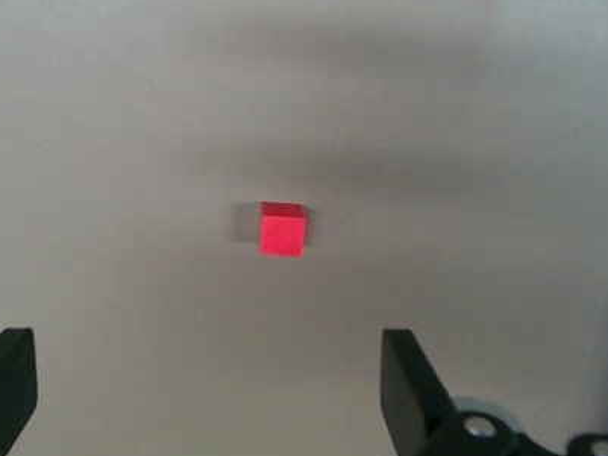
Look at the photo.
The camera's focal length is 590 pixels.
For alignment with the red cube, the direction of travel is right.
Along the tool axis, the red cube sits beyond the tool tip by 313mm.
